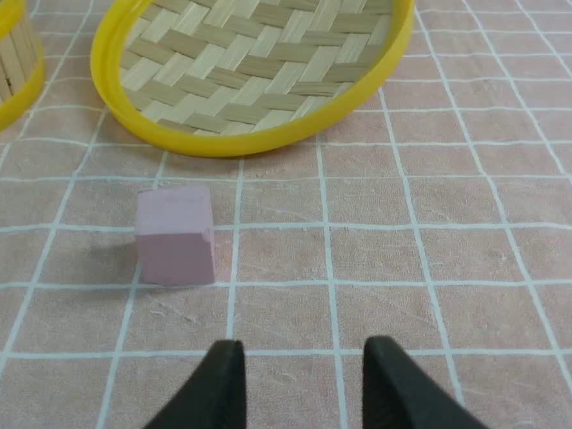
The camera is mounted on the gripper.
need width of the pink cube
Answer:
Around 3.5 centimetres across.
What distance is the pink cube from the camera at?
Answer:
About 26.5 centimetres.
